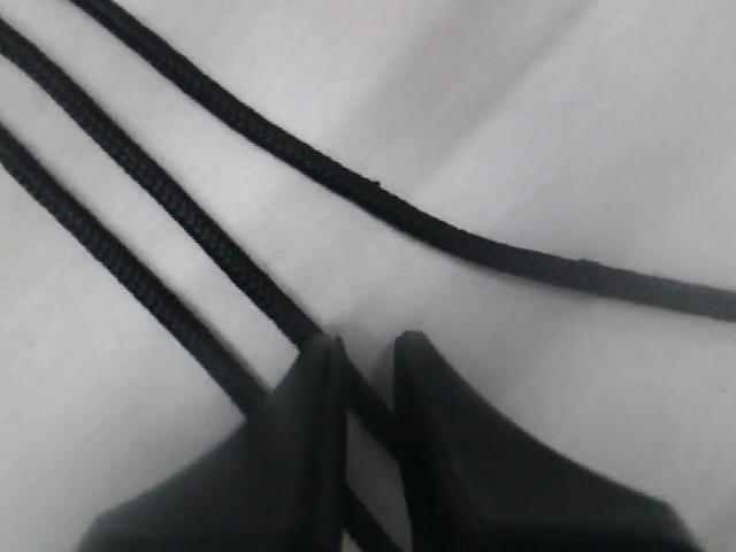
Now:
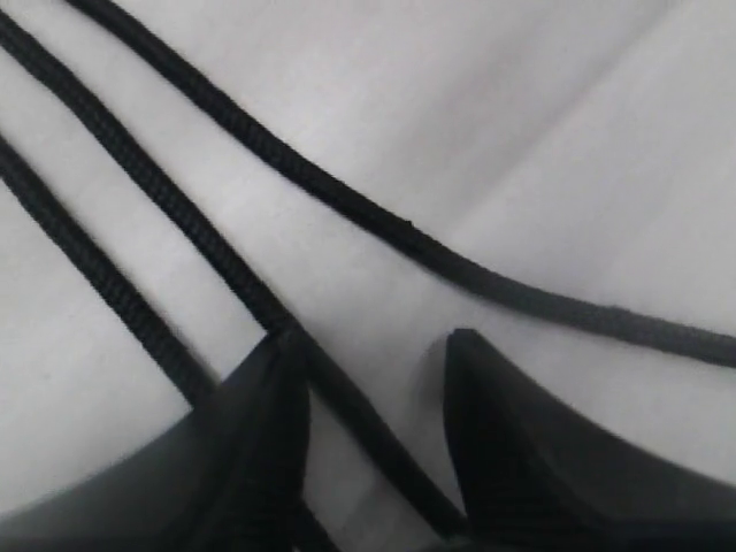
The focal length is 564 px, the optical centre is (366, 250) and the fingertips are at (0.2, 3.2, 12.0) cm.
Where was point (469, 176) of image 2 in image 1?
[438, 132]
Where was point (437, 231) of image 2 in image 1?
[406, 190]
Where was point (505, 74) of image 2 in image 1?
[472, 24]
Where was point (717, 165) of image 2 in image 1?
[694, 108]
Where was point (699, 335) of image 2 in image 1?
[670, 285]
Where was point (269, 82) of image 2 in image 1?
[233, 46]
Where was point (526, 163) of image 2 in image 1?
[495, 115]
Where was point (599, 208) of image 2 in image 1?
[571, 158]
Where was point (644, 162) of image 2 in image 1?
[617, 108]
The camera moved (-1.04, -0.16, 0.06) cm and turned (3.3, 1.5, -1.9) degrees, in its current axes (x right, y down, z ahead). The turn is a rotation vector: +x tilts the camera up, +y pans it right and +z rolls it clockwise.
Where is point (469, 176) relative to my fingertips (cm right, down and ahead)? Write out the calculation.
Match in image 1: (438, 132)
Lens distortion: small
Without the rotation = (438, 132) rotated by (-3.3, -1.5, 1.9) degrees = (426, 168)
Disparity in x = 426 - 469 = -43 px
Pixels from centre = 426 - 366 = 60 px
Depth = (focal length × move right - pixels from centre × move ahead) / disparity = (564 × (-1.04) - 60 × 0.06) / (-43) = (-586.56 - 3.6) / (-43) = -590.16 / (-43) = 13.7 cm
Right of the camera = (x - centre x) × depth / focal length = (469 - 366) × 13.7 / 564 = 2.5 cm
Down from the camera = (y - centre y) × depth / focal length = (176 - 250) × 13.7 / 564 = -1.8 cm
From the fingertips = (right, down, depth) - fingertips = (2.5, -1.8, 13.7) - (0.2, 3.2, 12.0) = (2.3, -5.0, 1.7) cm
If I closed now, would that point be between the fingertips? no
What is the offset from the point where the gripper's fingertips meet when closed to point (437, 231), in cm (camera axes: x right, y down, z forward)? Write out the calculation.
Match in image 1: (406, 190)
Lens distortion: small
Without the rotation = (406, 190) rotated by (-3.3, -1.5, 1.9) degrees = (392, 224)
Disparity in x = 392 - 437 = -45 px
Pixels from centre = 392 - 366 = 26 px
Depth = (focal length × move right - pixels from centre × move ahead) / disparity = (564 × (-1.04) - 26 × 0.06) / (-45) = (-586.56 - 1.56) / (-45) = -588.12 / (-45) = 13.1 cm
Right of the camera = (x - centre x) × depth / focal length = (437 - 366) × 13.1 / 564 = 1.6 cm
Down from the camera = (y - centre y) × depth / focal length = (231 - 250) × 13.1 / 564 = -0.4 cm
From the fingertips = (right, down, depth) - fingertips = (1.6, -0.4, 13.1) - (0.2, 3.2, 12.0) = (1.4, -3.6, 1.1) cm
If I closed now, would that point be between the fingertips? no
